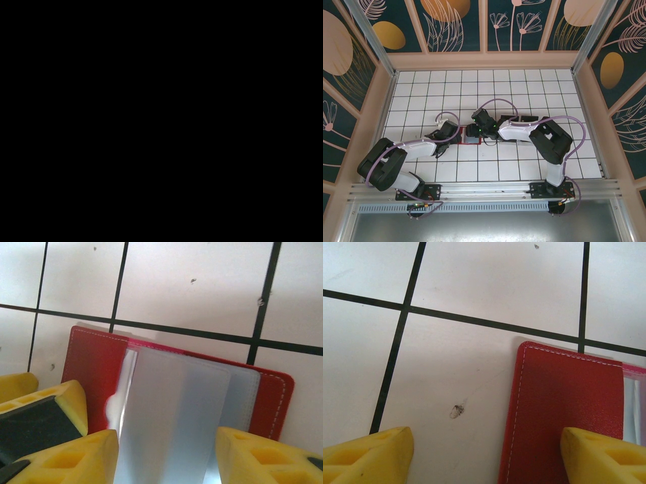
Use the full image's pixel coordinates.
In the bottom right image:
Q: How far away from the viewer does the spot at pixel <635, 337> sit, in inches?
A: 4.6 inches
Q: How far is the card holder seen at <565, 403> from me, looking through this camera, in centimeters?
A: 10.0 centimeters
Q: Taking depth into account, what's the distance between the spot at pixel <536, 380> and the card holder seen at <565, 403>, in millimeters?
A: 18 millimeters
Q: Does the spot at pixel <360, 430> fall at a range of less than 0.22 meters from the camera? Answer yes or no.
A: Yes
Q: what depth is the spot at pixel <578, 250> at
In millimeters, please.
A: 125 millimeters
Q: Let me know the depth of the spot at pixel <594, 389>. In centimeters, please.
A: 10.3 centimeters
